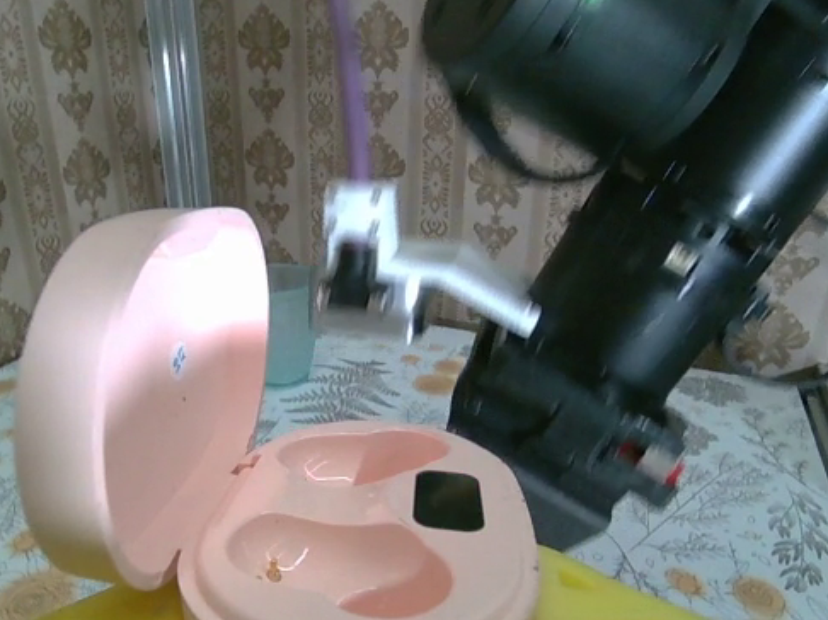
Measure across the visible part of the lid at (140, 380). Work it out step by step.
Actual span ≈ 3.7 cm
Edges: (122, 582), (156, 210)
Span in pixels = √((156 − 122)² + (582 − 210)²) = 374 px
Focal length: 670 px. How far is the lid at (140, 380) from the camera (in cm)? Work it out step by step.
Distance from the camera = focal length × actual span / span in pixels = 670 × 3.7 / 374 = 6.6 cm
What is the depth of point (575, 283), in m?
0.203
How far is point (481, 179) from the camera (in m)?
0.712
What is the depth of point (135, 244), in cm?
6.4
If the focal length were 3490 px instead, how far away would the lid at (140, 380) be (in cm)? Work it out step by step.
Distance from the camera = focal length × actual span / span in pixels = 3490 × 3.7 / 374 = 34.5 cm
